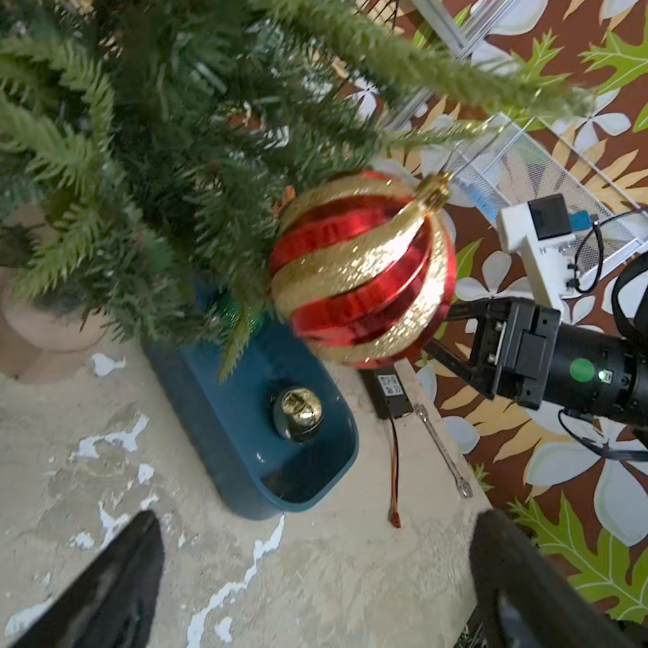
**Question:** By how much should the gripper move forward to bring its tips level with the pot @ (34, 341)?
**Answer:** About 19.7 centimetres

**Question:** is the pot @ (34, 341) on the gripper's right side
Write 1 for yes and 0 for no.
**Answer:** 0

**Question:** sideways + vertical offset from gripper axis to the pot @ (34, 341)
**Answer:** Left: 20.4 centimetres / down: 7.8 centimetres

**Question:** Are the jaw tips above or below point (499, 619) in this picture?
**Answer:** Above

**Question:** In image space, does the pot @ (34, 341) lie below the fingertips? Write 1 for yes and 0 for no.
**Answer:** 0

